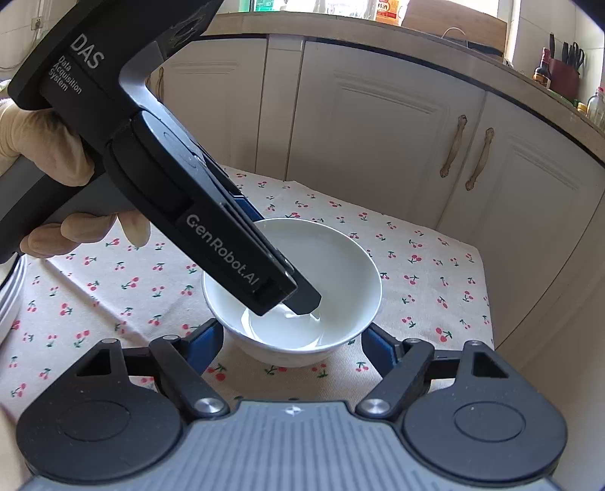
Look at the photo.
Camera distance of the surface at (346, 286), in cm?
~18.0 cm

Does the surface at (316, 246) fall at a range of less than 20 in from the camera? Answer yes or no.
yes

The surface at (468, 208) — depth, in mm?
~523 mm

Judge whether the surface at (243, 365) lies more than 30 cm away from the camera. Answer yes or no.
no

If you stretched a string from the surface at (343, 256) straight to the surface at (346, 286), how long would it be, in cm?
~2.0 cm

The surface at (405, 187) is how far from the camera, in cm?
~57.0 cm

